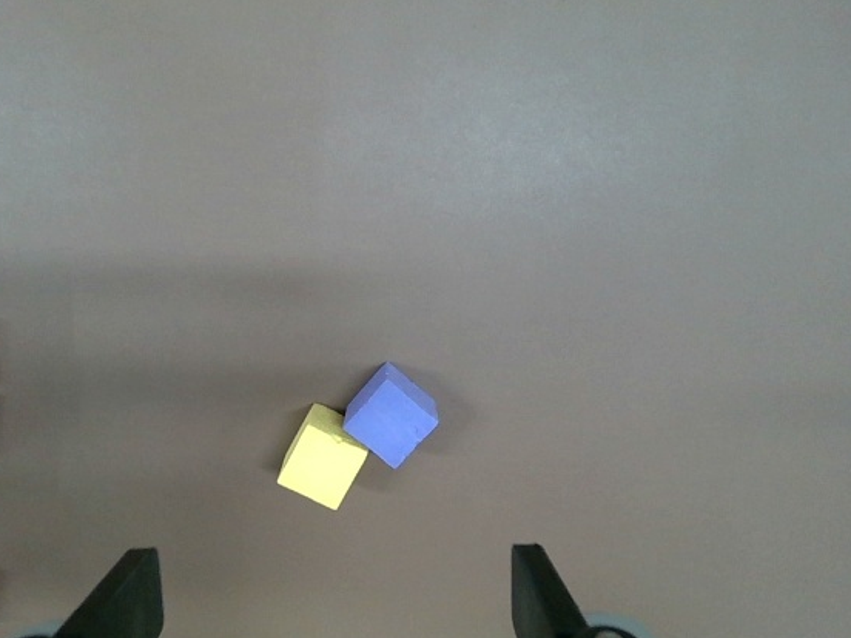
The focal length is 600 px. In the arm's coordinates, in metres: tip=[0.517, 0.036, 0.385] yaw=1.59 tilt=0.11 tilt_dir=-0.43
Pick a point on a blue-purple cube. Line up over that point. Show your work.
Blue-purple cube: pixel (392, 416)
Where the gripper would land: (381, 311)
Offset right in the image ≈ 0.009 m
Offset up in the image ≈ -0.080 m
Image right, in the arm's axes = (cos(yaw), sin(yaw)) = (cos(1.59), sin(1.59)) = (-0.019, 1.000)
Image up, in the arm's axes = (-sin(yaw), cos(yaw)) = (-1.000, -0.019)
Move = offset right × image right + offset up × image up = 0.009 × (-0.019, 1.000) + (-0.080) × (-1.000, -0.019) = (0.080, 0.011) m
New position = tip + move = (0.517, 0.036) + (0.080, 0.011) = (0.597, 0.047) m
Length of the move = √(0.080² + 0.011²) = 0.081 m
Lined up already (within 0.02 m)? 0.081 ≥ 0.02, so no
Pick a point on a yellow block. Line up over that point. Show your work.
Yellow block: pixel (322, 460)
Where the gripper would land: (381, 311)
Offset right in the image ≈ -0.050 m
Offset up in the image ≈ -0.120 m
Image right, in the arm's axes = (cos(yaw), sin(yaw)) = (cos(1.59), sin(1.59)) = (-0.019, 1.000)
Image up, in the arm's axes = (-sin(yaw), cos(yaw)) = (-1.000, -0.019)
Move = offset right × image right + offset up × image up = -0.050 × (-0.019, 1.000) + (-0.120) × (-1.000, -0.019) = (0.121, -0.048) m
New position = tip + move = (0.517, 0.036) + (0.121, -0.048) = (0.638, -0.012) m
Length of the move = √(0.121² + (-0.048)²) = 0.130 m
Lined up already (within 0.02 m)? 0.130 ≥ 0.02, so no
